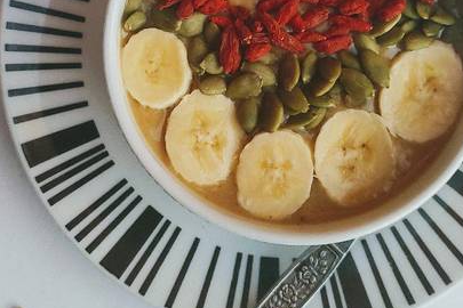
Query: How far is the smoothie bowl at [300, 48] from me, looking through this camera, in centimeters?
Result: ~41.6 centimeters
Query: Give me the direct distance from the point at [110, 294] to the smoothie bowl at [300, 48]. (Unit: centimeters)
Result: ~11.4 centimeters
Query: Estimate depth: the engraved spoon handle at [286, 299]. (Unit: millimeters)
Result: ~428 millimeters
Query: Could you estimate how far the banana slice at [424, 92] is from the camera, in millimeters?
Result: ~423 millimeters
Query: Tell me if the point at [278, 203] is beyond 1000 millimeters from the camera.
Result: No
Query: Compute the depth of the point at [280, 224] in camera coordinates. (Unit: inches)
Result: ~16.5 inches
